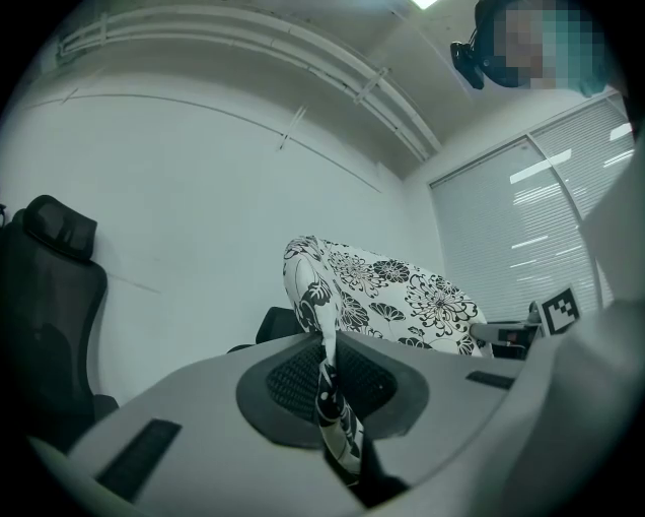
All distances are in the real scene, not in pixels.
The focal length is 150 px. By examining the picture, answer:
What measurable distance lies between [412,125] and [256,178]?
1511 millimetres

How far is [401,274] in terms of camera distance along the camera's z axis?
294mm

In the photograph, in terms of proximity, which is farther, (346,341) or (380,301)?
(380,301)

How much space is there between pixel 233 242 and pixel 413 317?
0.62 m

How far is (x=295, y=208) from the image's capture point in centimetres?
72.0

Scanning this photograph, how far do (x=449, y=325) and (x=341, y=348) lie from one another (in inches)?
9.69

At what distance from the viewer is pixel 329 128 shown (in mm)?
1091

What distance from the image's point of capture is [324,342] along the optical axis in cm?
9.5

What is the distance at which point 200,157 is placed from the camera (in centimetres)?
53.7

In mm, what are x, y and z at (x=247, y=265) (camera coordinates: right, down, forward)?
(-286, 28, 556)

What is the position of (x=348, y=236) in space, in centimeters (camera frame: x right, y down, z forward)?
(14.3, -12.4, 83.6)

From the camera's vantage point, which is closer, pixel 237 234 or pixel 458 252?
pixel 237 234

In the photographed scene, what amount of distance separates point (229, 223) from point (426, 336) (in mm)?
693

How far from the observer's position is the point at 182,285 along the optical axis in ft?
1.39

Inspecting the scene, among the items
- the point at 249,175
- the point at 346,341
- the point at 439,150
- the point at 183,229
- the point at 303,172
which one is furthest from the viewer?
the point at 439,150

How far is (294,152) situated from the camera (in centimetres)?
82.1

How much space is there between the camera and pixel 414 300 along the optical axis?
0.851ft

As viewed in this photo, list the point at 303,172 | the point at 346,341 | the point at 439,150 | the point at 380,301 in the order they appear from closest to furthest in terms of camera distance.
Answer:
the point at 346,341, the point at 380,301, the point at 303,172, the point at 439,150

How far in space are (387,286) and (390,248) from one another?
2.708 ft

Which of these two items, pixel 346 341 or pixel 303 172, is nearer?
pixel 346 341

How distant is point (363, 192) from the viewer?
102.9 centimetres

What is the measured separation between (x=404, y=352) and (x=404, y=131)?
176.8 centimetres

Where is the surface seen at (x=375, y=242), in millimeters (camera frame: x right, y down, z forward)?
(338, -103, 939)
